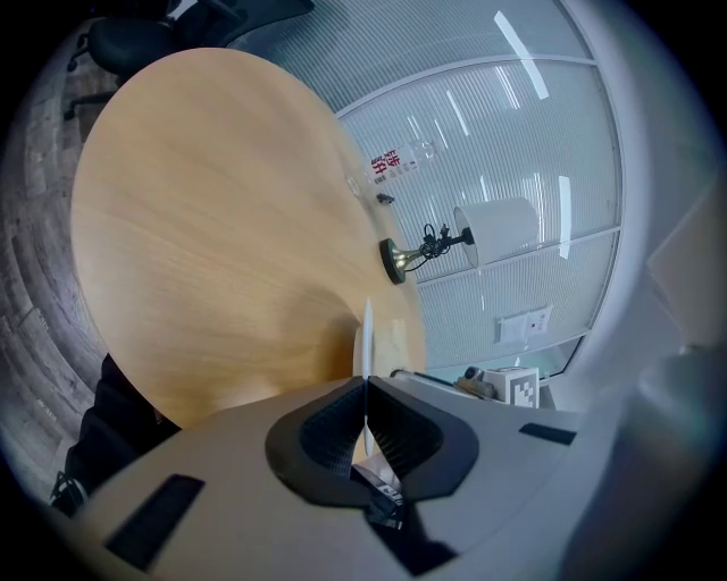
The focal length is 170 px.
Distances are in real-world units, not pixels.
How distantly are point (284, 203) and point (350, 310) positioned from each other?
157mm

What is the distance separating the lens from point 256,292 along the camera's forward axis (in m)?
0.120

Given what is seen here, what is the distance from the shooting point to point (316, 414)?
0.065 meters

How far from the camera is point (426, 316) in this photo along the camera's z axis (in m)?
1.290

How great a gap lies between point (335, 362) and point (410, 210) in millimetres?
923

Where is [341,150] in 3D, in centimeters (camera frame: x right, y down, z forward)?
(-5.8, -39.1, 39.0)

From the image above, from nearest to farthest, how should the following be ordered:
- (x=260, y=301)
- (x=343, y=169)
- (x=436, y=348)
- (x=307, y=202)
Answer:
(x=260, y=301)
(x=307, y=202)
(x=343, y=169)
(x=436, y=348)

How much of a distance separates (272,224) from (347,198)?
23.1 centimetres

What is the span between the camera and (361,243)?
1.092 ft

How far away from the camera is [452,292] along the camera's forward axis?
1.113 m

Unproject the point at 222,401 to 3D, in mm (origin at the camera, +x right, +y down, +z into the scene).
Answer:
(-85, 66, 76)

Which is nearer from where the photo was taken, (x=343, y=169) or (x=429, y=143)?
(x=429, y=143)

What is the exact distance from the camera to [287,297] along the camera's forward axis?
0.147m

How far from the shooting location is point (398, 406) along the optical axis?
0.252 ft

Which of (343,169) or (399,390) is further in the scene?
(343,169)

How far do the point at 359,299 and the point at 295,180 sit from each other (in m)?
0.191

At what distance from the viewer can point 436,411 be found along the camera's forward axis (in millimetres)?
64

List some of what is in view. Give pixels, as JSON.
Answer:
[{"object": "plate", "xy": [366, 335]}]
